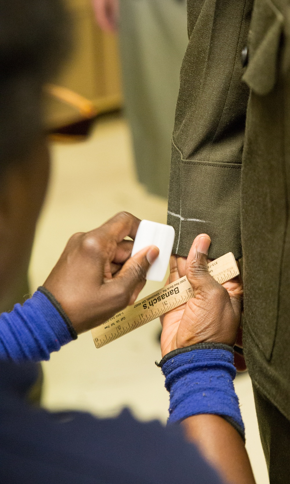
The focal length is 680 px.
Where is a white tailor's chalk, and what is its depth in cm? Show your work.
Location: (158, 240)
Endpoints: (152, 221), (160, 280)
Apparent size = sqrt((160 - 152)^2 + (280 - 221)^2) = 60 px
Actual size: about 5.6 cm
Distance = focal length * actual size / apparent size = 680 * 5.6 / 60 = 63.5 cm
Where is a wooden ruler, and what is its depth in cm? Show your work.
Location: (160, 303)
Endpoints: (94, 339), (235, 262)
Apparent size = sqrt((235 - 94)^2 + (339 - 262)^2) = 161 px
Actual size: about 15.5 cm
Distance = focal length * actual size / apparent size = 680 * 15.5 / 161 = 65.5 cm
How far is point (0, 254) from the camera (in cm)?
46.1
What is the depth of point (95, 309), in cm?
60.1
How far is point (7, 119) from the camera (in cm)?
41.7
